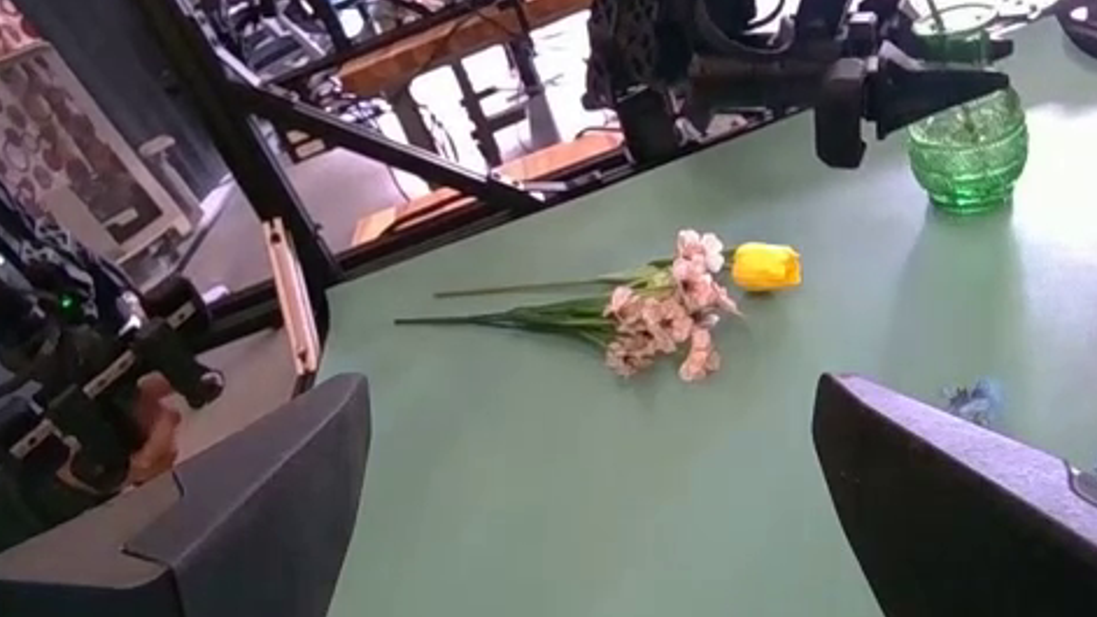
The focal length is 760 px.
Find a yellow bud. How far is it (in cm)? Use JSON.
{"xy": [767, 264], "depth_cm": 51.9}
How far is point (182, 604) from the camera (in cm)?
6.0
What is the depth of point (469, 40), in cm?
171.3
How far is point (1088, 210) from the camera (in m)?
0.489
